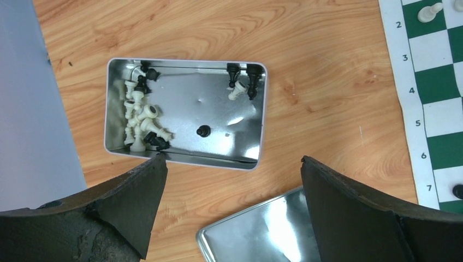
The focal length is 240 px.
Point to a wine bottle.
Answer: This image doesn't seem to have a wine bottle in it.
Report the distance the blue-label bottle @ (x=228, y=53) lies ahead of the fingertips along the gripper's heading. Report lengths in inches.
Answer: I don't see the blue-label bottle anywhere in the frame.
